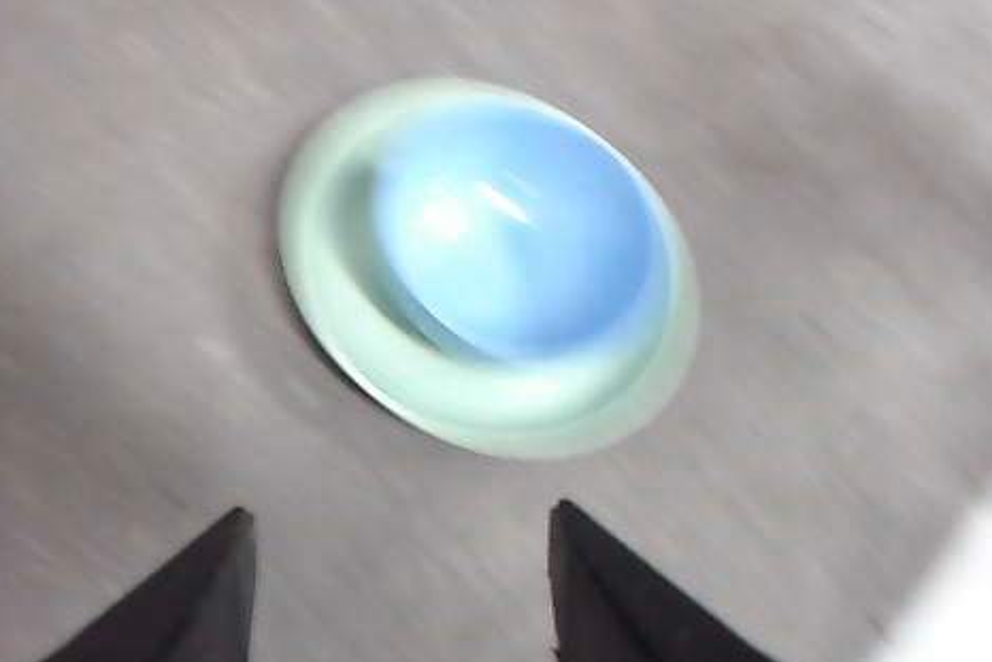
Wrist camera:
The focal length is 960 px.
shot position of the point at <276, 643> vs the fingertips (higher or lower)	Lower
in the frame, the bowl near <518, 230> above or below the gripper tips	Above
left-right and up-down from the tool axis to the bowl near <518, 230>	Right by 0.056 m and down by 0.067 m
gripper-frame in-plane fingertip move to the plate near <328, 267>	Left by 0.037 m and down by 0.071 m
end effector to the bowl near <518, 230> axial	0.367 m
